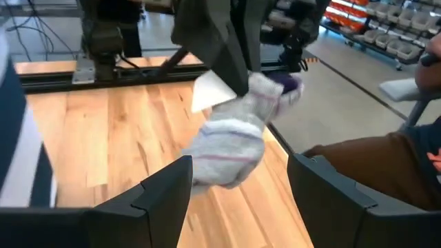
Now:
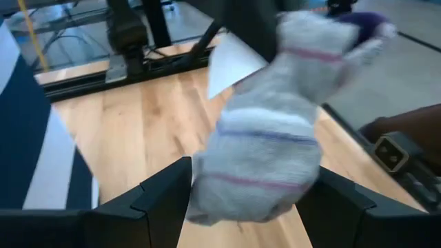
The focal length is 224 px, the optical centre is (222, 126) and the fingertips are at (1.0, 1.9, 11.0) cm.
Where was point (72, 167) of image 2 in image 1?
[38, 163]
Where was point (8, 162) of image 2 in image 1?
out of view
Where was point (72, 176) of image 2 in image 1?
[38, 172]
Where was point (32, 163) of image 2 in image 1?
[7, 159]
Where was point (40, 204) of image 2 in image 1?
[10, 201]
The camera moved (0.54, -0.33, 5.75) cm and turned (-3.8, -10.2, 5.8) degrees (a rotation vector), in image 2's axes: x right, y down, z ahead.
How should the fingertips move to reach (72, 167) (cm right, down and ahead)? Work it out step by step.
Match in image 1: (38, 163)
Lens distortion: small
With the camera's turn undone = (38, 163) rotated by (3.8, 10.2, -5.8) degrees = (101, 159)
Disparity in x = 101 - 72 = 29 px
Pixels from centre = 101 - 222 = -121 px
Depth = (focal length * move right - pixels from centre * move ahead) / disparity = (224 * 0.54 - (-121) * 5.75) / 29 = (120.96 - (-695.75)) / 29 = 816.71 / 29 = 28.2 cm
Right of the camera ~ -19.2 cm
Down from the camera ~ 5.2 cm
Offset = (right, down, depth) - fingertips = (-19.2, 5.2, 28.2) - (1.0, 1.9, 11.0) = (-20.2, 3.3, 17.2) cm
Between the fingers? no
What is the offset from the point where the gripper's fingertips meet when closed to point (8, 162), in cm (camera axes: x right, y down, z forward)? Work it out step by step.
Match in image 1: out of view, so can't triangulate
Depth ~ 16.6 cm
Right of the camera ~ -16.1 cm
Down from the camera ~ 2.8 cm
Offset = (right, down, depth) - fingertips = (-16.1, 2.8, 16.6) - (1.0, 1.9, 11.0) = (-17.1, 0.9, 5.6) cm
Between the fingers? no
